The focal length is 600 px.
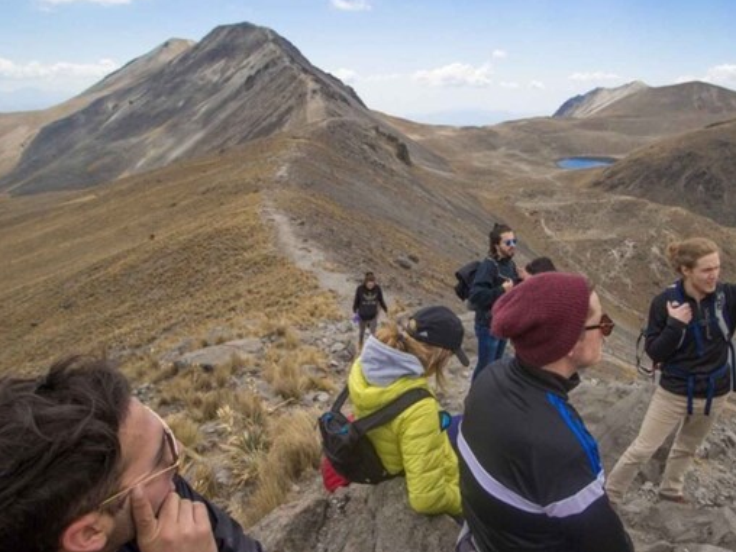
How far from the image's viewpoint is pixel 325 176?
114 feet

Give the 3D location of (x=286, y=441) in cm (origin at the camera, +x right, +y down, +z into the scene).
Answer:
(-94, 196, 724)

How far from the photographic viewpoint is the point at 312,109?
59806 mm

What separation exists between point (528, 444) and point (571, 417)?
34cm

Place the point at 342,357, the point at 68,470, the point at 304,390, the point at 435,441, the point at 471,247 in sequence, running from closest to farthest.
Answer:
the point at 68,470 → the point at 435,441 → the point at 304,390 → the point at 342,357 → the point at 471,247

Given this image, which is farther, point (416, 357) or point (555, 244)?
point (555, 244)

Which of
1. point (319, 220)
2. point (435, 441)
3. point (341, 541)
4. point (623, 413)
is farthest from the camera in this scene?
point (319, 220)

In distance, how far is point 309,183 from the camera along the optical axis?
3215 centimetres

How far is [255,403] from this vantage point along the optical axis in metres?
9.31

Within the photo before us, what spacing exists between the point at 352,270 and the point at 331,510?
14.3m

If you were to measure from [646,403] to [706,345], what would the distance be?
2.41 m

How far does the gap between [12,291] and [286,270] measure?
48.7 ft

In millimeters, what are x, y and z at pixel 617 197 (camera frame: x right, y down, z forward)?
(25270, -7919, 58209)

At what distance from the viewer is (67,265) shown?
28.4 meters

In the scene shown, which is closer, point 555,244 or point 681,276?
point 681,276

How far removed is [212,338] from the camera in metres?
13.8

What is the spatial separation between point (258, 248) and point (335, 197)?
10.8 meters

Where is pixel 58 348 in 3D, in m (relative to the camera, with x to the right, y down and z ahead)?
(-8.99, 2.15, 18.88)

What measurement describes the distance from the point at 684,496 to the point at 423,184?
42472 millimetres

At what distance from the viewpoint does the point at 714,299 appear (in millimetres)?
5482

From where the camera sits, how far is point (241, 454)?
307 inches

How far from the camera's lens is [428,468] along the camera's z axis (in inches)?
172

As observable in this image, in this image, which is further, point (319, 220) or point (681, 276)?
point (319, 220)
